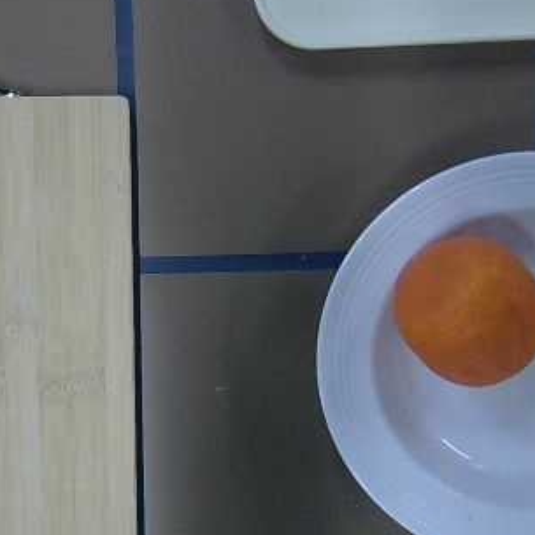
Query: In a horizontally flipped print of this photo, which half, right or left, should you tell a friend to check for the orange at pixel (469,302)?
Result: left
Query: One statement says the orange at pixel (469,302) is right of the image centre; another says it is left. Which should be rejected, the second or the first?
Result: the second
